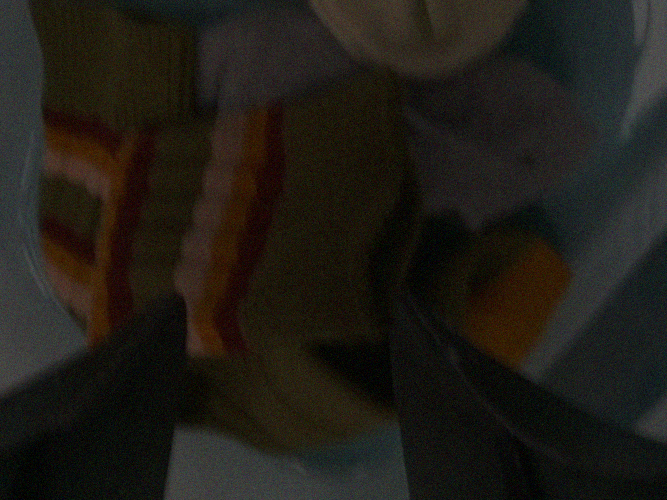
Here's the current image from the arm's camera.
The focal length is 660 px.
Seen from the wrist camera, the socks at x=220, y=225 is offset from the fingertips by 2.0 centimeters to the left.
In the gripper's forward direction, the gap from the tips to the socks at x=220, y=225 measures 4.1 centimeters.
